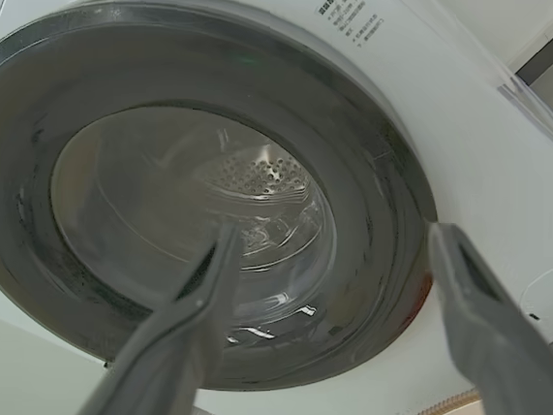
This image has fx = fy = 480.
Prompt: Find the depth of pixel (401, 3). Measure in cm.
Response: It's 37.1 centimetres away.

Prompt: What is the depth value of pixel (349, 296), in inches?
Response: Estimated at 20.5 inches.

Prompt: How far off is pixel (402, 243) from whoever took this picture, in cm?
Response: 44.7 centimetres.

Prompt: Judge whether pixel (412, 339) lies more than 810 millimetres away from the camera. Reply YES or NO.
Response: NO

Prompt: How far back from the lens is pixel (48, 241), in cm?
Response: Approximately 55.3 centimetres.

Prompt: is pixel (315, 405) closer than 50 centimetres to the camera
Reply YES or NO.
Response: NO

